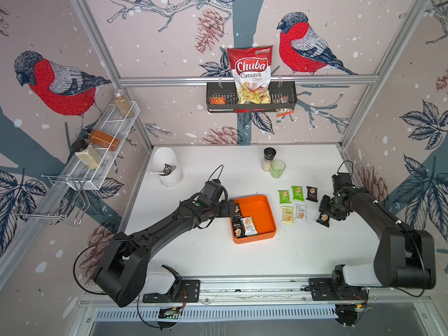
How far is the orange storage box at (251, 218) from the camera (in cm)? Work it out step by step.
Physical size: about 19.8 cm
Edges: (230, 221), (272, 214)
Size in the image = sqrt((272 - 230)^2 + (221 - 214)^2) = 43 px
Focal length: about 200 px
Distance from the camera = focal length * physical size / size in the image = 200 * 19.8 / 43 = 92.1 cm
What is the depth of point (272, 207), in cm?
96.9
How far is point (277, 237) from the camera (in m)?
0.881
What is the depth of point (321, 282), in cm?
75.8
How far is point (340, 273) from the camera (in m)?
0.658
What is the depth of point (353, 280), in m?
0.607
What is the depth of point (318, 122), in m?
1.181
